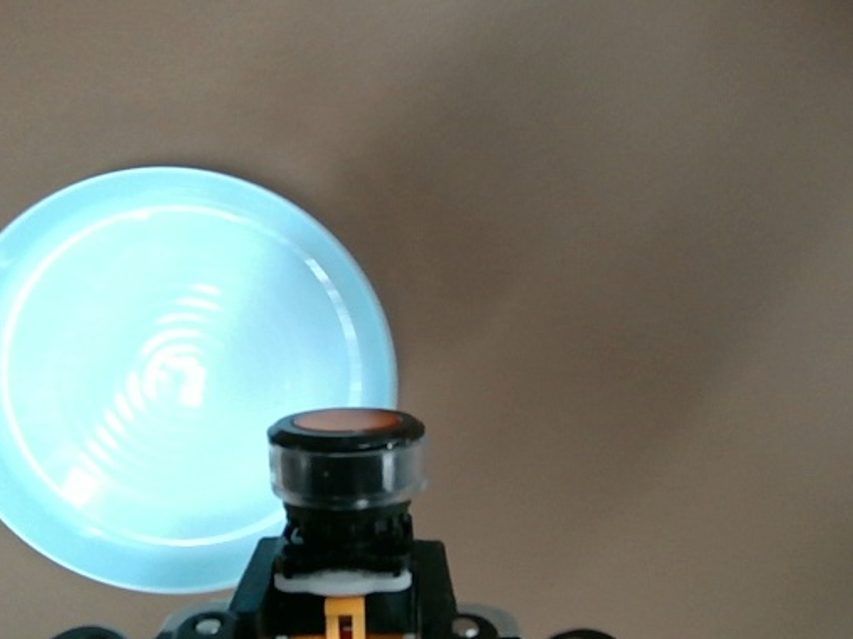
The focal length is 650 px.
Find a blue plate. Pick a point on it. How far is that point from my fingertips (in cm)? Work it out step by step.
Where the fingertips would meet: at (349, 600), depth ≈ 16.4 cm
Blue plate: at (158, 311), depth ≈ 28.1 cm
Forward = object depth - fingertip depth = 28.1 - 16.4 = 11.7 cm
Right of the fingertips ≈ -9.0 cm
Down from the fingertips ≈ -8.0 cm
Straight-line distance = sqrt(forward^2 + right^2 + down^2) = sqrt(11.7^2 + (-9.0)^2 + (-8.0)^2) = 16.8 cm
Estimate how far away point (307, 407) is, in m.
0.299
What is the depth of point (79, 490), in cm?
28.7
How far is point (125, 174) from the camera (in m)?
0.259
